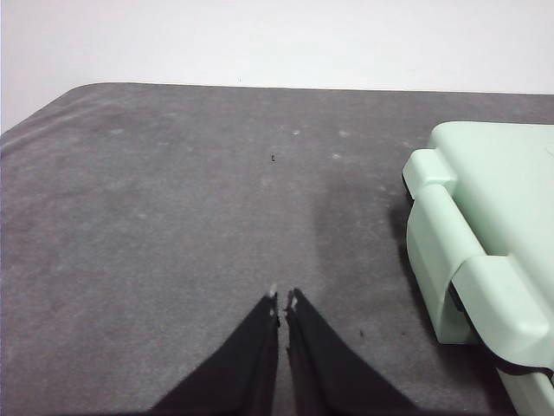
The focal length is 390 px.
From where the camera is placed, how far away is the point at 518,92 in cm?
69.0

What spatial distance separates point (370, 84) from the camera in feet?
2.23

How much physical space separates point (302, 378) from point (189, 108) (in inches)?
21.59

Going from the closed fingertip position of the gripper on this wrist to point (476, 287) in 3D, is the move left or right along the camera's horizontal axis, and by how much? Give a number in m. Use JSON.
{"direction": "right", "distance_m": 0.092}

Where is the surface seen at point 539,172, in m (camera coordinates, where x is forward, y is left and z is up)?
(0.255, -0.166, 0.023)

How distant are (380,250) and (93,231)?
24.1cm

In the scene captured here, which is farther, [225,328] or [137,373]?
[225,328]

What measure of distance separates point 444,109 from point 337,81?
0.598 ft

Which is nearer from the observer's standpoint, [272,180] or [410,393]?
[410,393]

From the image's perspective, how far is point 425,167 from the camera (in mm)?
280

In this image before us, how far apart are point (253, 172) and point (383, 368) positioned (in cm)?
25.3

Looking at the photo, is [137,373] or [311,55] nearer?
[137,373]

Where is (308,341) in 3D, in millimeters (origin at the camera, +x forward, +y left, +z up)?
(88, -6, -30)

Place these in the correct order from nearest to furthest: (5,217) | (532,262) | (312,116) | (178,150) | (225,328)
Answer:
(532,262) < (225,328) < (5,217) < (178,150) < (312,116)

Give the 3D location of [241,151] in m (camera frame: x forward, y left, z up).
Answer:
(0.471, 0.050, 0.068)

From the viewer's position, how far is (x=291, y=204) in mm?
377

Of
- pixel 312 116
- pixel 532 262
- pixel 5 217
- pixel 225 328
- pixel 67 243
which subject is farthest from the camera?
pixel 312 116

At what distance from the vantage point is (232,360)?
0.267 feet

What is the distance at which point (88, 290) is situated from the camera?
27.8 cm

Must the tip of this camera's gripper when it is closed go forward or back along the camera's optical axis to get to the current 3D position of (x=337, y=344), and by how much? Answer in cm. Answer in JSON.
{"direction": "back", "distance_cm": 3.6}

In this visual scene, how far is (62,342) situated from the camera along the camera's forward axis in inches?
9.54

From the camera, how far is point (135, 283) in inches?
11.24

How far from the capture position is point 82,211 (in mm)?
359

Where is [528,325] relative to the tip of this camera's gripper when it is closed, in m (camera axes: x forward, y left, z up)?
(0.042, -0.102, -0.019)

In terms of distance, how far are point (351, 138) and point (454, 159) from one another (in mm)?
243

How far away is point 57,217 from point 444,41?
613mm

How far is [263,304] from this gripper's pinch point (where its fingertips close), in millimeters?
19
